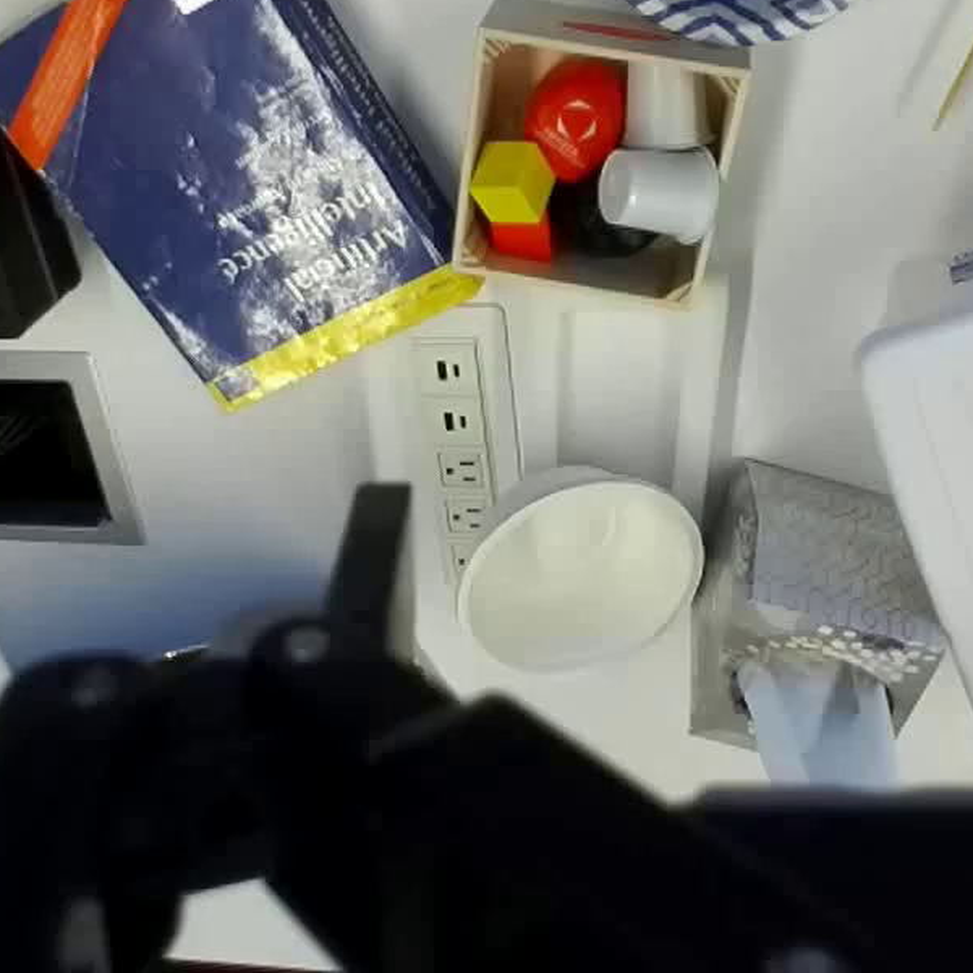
From the camera's viewpoint, the closer of the white bowl seen at (x=582, y=573) and the tissue box seen at (x=811, y=582) is the tissue box.
The white bowl seen at (x=582, y=573) measures 13.9 cm across.
The tissue box seen at (x=811, y=582) and the white bowl seen at (x=582, y=573) are 16.9 cm apart.
